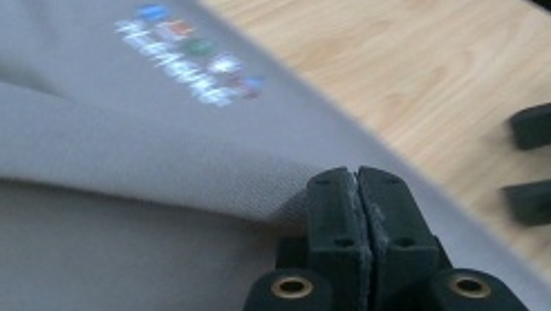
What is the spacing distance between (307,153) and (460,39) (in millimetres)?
171

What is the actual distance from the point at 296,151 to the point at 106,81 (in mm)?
116

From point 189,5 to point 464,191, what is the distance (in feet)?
0.74

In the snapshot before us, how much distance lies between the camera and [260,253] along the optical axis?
0.22 m

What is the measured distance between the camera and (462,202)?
0.25m

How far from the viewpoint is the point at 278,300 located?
0.07m

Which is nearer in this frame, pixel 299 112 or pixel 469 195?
pixel 469 195

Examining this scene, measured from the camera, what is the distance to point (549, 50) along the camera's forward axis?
0.36m

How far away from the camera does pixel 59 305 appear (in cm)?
20.1

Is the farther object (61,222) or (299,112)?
(299,112)

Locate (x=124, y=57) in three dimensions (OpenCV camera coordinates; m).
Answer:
(-0.090, -0.059, 0.306)

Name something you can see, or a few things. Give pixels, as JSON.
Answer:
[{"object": "grey cloth", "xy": [110, 128]}]

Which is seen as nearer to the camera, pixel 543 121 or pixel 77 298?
pixel 77 298

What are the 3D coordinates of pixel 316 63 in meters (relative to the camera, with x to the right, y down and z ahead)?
(0.028, -0.060, 0.325)

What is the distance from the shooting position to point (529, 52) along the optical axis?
1.160 feet

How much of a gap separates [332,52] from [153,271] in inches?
7.67

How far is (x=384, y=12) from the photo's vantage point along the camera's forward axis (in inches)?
14.69

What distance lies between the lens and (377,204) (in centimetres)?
9.4
